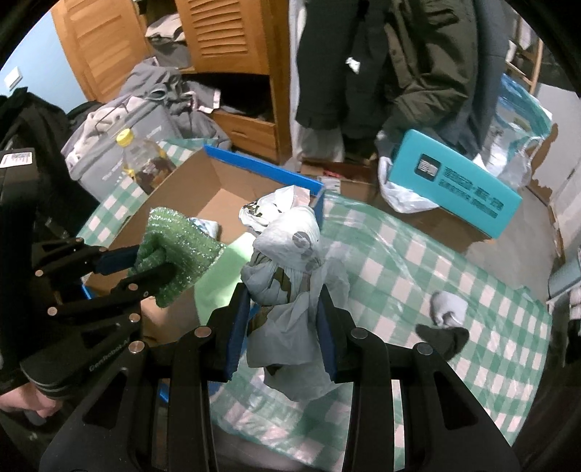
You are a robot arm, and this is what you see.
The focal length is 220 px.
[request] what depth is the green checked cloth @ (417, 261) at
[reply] 316 millimeters or so.
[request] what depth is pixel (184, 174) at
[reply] 337 millimeters or so.
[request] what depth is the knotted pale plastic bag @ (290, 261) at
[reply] 108 millimeters or so.
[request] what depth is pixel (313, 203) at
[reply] 250 millimeters or so.
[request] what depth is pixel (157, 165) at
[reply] 329 millimeters or so.
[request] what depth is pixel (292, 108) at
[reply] 619 millimeters or so.
